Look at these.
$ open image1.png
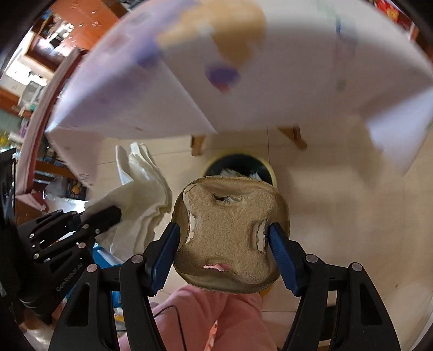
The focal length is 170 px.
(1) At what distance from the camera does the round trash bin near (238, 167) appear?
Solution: 24.8 in
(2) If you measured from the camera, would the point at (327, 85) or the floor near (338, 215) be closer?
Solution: the point at (327, 85)
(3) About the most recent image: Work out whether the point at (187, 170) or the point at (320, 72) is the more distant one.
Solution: the point at (187, 170)
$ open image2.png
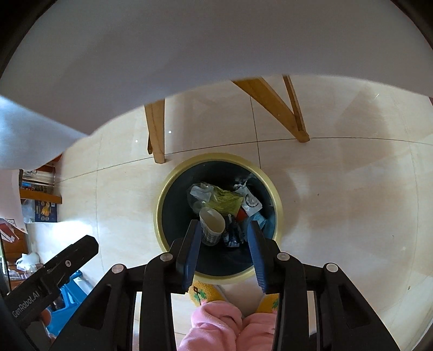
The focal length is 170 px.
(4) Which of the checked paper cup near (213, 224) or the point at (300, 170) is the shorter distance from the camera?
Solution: the checked paper cup near (213, 224)
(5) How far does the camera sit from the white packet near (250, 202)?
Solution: 14.7 in
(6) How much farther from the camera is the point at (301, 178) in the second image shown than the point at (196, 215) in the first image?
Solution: 14.8 in
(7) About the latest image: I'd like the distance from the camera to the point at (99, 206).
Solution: 26.0 in
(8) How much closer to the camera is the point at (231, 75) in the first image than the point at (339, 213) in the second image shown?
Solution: 12.4 in
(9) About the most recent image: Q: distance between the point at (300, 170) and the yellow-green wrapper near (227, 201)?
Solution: 10.8 in
